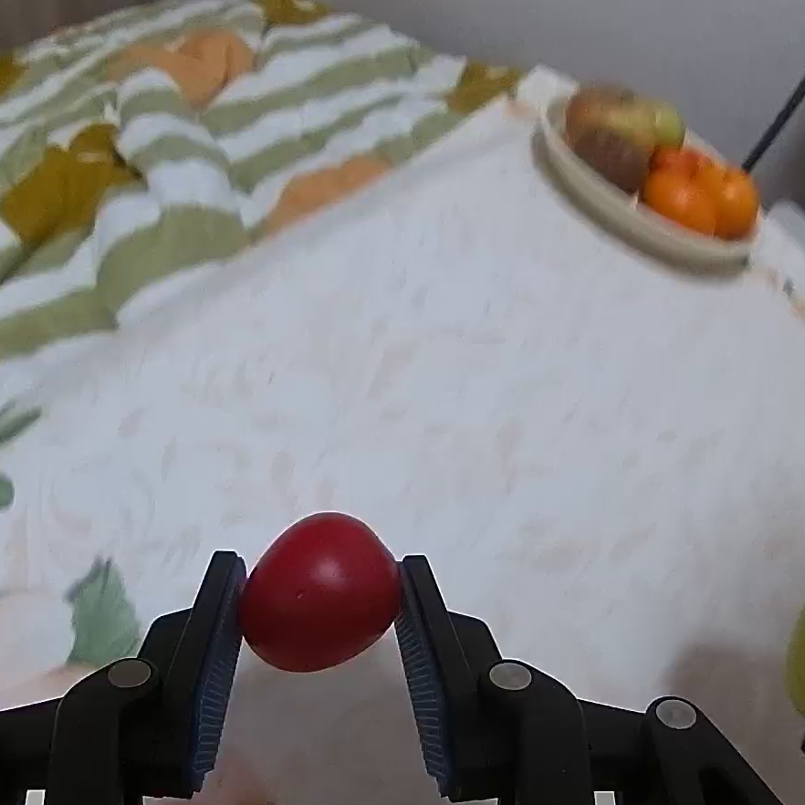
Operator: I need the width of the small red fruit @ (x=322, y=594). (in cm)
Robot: roughly 3.4 cm
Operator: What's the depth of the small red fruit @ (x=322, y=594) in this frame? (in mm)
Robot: roughly 103 mm
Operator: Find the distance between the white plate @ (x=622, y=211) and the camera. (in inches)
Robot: roughly 12.0 in
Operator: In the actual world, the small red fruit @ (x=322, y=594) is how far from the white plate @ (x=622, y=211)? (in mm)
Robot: roughly 325 mm
